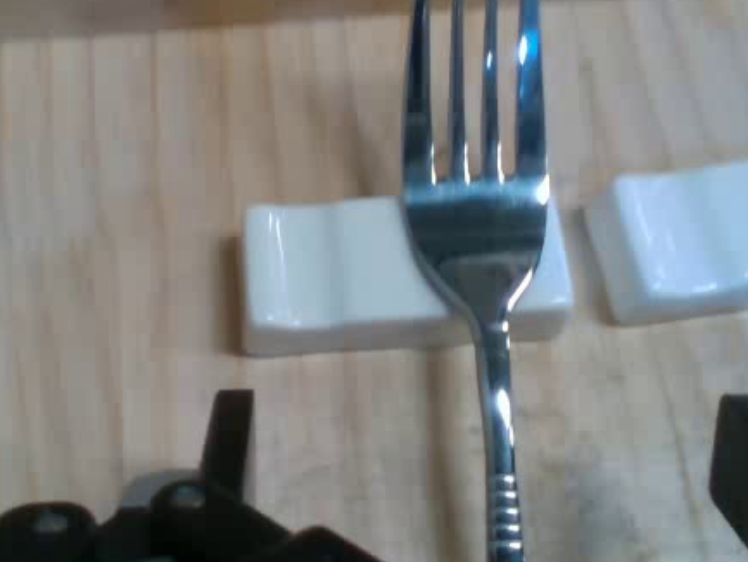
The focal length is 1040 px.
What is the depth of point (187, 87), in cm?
27.0
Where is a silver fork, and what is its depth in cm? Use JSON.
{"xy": [474, 225], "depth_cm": 22.9}
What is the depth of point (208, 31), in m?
0.277
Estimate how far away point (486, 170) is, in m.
0.232
